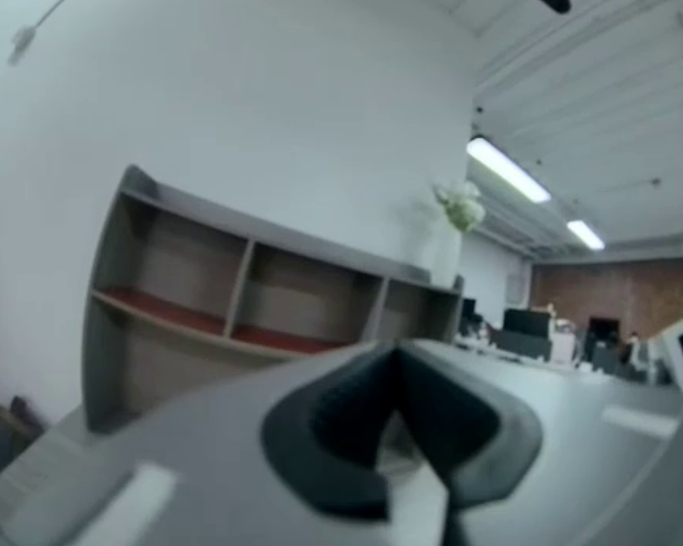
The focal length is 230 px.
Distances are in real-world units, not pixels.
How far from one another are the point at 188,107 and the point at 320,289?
624mm

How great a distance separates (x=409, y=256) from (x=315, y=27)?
35.60 inches

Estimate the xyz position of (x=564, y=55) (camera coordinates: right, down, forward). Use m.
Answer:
(1.364, -1.348, 0.638)

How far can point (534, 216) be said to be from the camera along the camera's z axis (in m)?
2.98

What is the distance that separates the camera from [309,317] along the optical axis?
639 millimetres

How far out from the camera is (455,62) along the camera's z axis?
0.77 m

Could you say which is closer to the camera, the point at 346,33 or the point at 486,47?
the point at 346,33

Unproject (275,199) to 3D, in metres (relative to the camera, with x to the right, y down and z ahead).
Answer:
(-0.178, -0.188, 0.600)

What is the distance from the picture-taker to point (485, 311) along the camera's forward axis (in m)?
4.35

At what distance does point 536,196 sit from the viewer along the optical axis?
173.6cm

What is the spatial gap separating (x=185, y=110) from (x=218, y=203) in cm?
29.2

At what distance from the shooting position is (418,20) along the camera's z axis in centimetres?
69.3

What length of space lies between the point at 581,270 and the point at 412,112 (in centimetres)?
570.4

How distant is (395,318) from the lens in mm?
704

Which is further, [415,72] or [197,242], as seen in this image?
[415,72]

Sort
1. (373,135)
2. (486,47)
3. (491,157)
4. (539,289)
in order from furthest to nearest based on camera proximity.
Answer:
(539,289), (491,157), (486,47), (373,135)

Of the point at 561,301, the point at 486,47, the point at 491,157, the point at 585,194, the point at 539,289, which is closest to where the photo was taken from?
the point at 486,47

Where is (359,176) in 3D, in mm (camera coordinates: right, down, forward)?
(47, -290, 663)

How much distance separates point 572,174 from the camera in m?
1.69

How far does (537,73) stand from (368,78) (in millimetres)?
1440

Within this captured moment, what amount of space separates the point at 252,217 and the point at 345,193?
265mm

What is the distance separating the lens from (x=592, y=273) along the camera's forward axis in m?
3.28

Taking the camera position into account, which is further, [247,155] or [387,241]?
[387,241]
